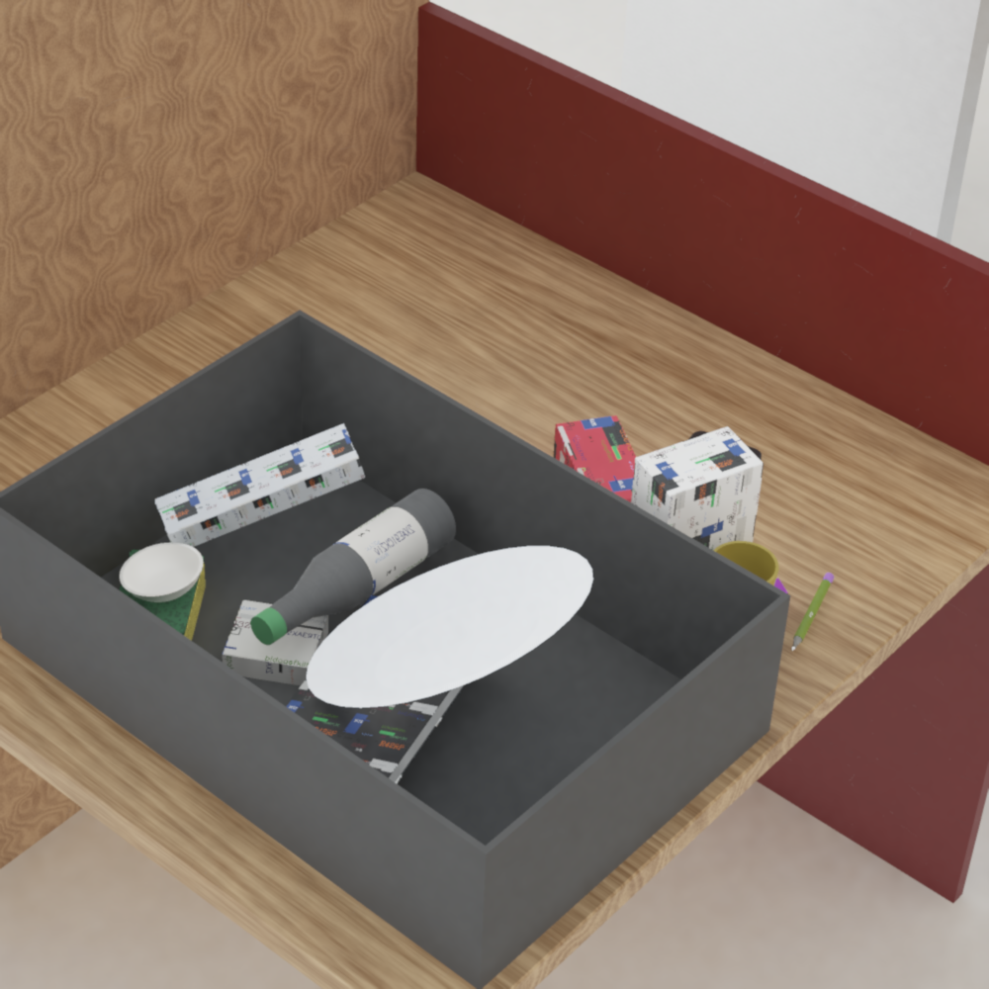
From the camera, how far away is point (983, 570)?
257.0 centimetres

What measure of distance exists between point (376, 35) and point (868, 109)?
3.236 feet

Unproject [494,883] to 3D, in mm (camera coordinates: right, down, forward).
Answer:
(0, 306, 1886)

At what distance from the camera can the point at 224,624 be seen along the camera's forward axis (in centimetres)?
227.1

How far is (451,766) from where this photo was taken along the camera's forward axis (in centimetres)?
214.3

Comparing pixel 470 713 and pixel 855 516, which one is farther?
pixel 855 516

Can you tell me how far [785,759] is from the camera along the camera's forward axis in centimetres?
295.4

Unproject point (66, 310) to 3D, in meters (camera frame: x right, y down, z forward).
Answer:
(-0.446, -0.192, 2.498)

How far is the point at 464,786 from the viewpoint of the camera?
212.6 cm

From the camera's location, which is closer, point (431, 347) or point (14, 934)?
point (431, 347)

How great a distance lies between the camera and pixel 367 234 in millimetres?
2770

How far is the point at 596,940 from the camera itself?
2.816m

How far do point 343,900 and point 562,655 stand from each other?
1.161 feet

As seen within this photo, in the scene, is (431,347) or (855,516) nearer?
(855,516)

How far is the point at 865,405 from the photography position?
2.560 meters

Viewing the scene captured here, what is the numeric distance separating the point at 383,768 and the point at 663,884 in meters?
0.899

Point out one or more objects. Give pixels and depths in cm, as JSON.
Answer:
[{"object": "bottle", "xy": [361, 564], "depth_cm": 222.3}, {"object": "bowl", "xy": [161, 572], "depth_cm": 225.6}]

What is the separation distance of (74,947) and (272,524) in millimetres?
692
